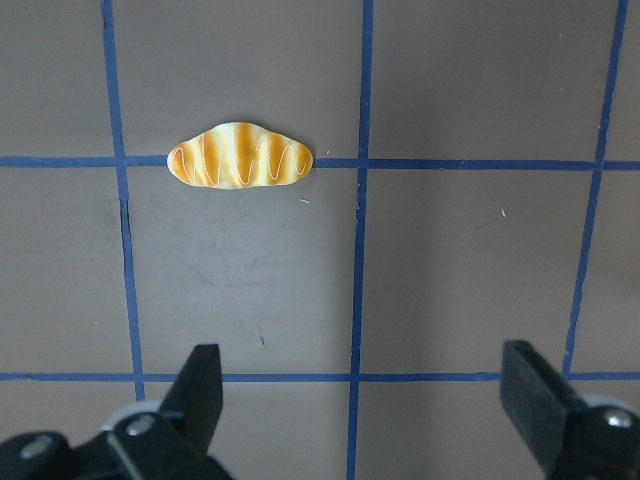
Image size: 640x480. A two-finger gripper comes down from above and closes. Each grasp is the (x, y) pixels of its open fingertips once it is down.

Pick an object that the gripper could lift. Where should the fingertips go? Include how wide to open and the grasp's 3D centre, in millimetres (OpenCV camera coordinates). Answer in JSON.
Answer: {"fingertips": [[236, 111], [246, 196]], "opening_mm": 83, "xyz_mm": [-85, -82, 460]}

